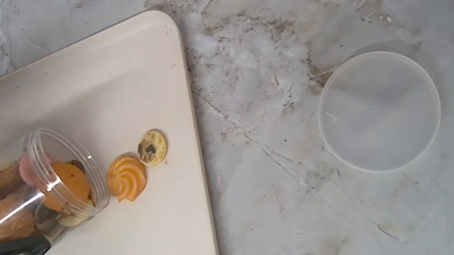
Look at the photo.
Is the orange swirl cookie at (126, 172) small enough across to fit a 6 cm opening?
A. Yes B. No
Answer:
A.
